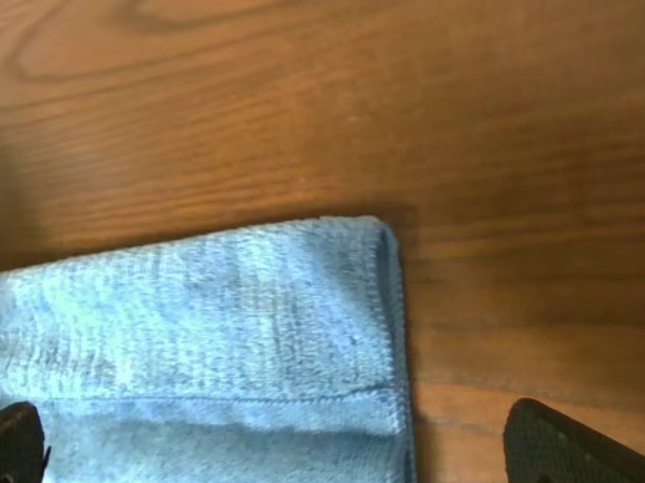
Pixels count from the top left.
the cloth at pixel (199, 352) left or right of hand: Left.
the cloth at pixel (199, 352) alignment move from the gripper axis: 29 millimeters left, 45 millimeters down.
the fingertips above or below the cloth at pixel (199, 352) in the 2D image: Below.
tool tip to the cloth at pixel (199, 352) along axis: 92 millimeters.
